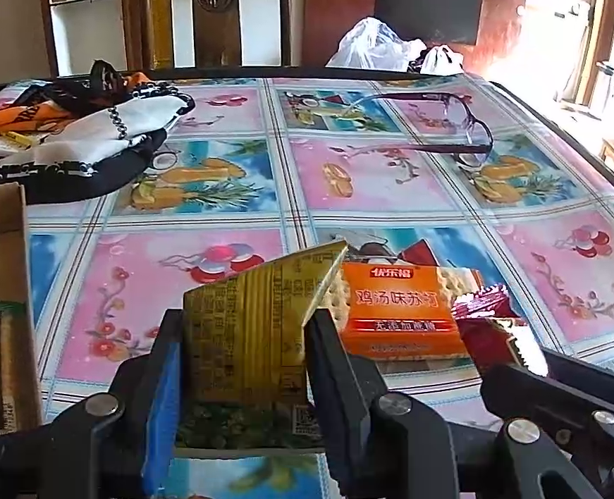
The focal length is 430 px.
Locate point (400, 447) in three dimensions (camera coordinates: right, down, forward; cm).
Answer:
(1.8, 3.7, 7.4)

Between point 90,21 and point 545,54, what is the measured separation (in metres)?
2.036

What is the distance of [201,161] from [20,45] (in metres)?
1.433

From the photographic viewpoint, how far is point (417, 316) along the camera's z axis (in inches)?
8.73

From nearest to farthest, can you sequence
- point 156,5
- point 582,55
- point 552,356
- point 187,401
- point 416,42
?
point 187,401
point 552,356
point 156,5
point 416,42
point 582,55

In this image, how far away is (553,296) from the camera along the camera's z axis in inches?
10.62

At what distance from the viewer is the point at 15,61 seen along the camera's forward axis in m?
1.238

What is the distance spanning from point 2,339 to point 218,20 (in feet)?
3.229

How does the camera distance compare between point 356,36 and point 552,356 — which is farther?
point 356,36

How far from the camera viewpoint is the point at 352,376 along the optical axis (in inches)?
3.65

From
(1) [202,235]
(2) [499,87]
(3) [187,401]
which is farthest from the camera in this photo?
(2) [499,87]

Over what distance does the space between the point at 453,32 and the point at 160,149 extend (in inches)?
65.56

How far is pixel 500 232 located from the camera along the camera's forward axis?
32.4 cm

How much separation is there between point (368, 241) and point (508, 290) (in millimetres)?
105

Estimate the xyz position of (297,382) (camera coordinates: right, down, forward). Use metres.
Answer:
(-0.002, 0.033, 0.104)

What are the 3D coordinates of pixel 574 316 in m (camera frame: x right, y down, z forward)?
(0.186, 0.049, 0.256)

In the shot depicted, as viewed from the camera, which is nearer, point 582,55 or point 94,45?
point 94,45

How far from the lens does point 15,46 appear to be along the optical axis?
1.203 m

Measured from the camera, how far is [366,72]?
60.6cm

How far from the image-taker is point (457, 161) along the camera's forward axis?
0.412m

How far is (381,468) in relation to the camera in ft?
0.237

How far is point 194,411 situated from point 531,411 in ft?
0.328

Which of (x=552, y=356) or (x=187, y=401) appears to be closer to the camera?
(x=187, y=401)
